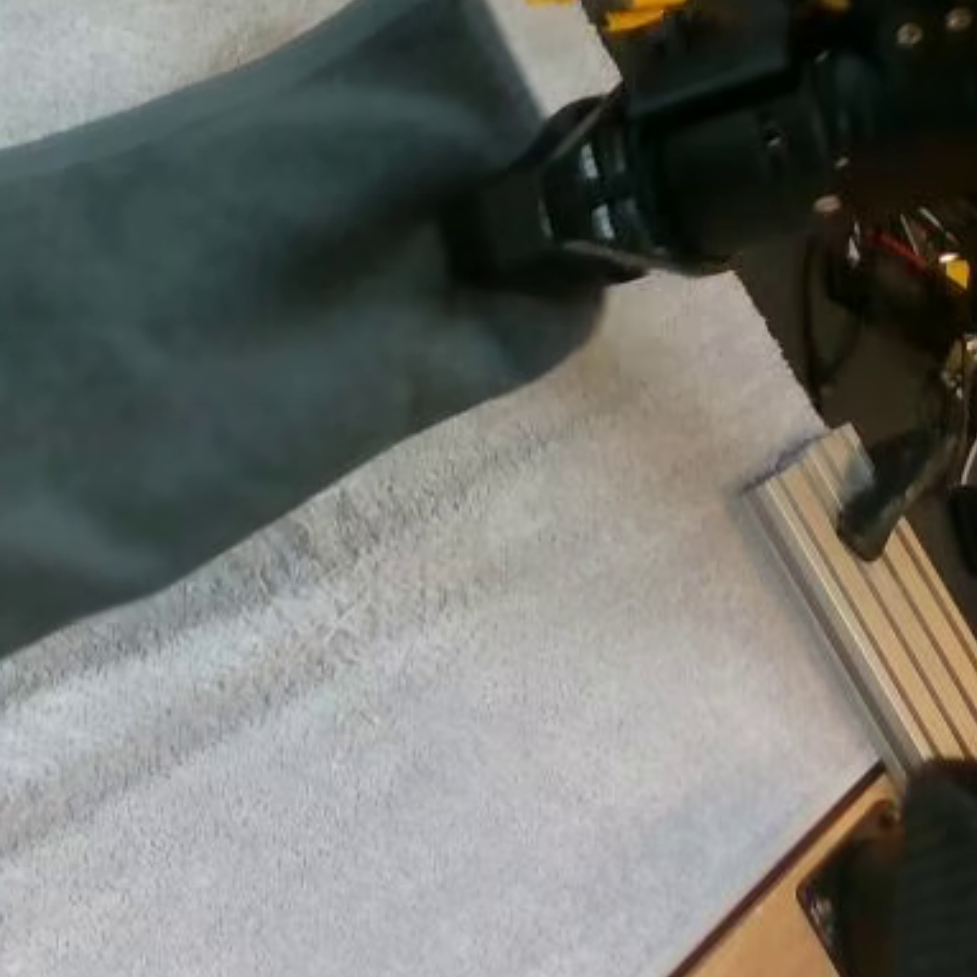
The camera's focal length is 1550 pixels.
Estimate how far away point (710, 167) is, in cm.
41.4
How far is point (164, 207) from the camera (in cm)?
51.6
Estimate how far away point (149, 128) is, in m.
0.53
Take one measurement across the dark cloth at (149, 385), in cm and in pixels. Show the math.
True size ≈ 15.0 cm
Endpoints: (65, 132), (207, 558)
Apparent size = √((207 − 65)² + (558 − 132)²) = 449 px
